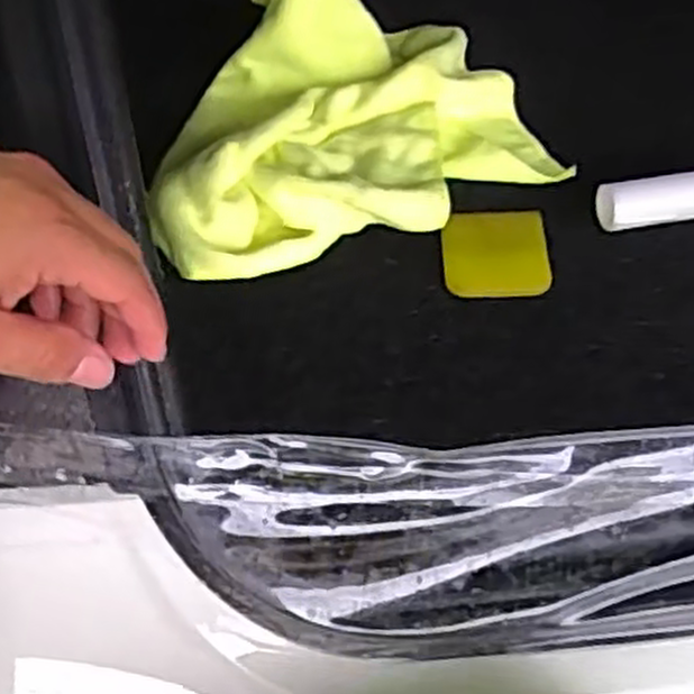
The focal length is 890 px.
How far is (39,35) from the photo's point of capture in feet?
1.168

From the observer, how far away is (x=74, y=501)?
1.337ft

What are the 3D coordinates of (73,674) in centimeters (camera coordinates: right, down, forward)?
(-13.6, 16.3, 42.8)

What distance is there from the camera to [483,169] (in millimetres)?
626

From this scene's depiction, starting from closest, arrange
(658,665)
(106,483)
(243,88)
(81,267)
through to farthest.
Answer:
(81,267), (106,483), (658,665), (243,88)

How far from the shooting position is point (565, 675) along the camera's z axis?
44.3cm

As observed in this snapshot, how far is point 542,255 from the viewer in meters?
0.576

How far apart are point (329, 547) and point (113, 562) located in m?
0.105

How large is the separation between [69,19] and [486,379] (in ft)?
0.974

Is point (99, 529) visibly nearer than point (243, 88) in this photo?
Yes

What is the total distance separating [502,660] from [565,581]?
52 millimetres

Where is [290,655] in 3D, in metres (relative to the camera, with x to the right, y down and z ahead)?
(-0.028, 0.151, 0.429)

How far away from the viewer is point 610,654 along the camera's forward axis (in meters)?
0.448

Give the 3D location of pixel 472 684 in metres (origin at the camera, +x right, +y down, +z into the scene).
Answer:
(0.062, 0.168, 0.441)

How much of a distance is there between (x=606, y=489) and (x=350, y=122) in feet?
1.073

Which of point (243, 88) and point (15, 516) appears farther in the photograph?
point (243, 88)

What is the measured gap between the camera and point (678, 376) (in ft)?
1.719

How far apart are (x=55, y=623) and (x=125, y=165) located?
225 mm

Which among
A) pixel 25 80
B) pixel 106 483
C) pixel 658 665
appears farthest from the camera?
pixel 658 665

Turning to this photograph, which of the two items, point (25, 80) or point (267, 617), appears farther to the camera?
point (267, 617)

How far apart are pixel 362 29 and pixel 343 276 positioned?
0.696 feet

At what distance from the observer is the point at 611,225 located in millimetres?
589

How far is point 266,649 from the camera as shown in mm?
428
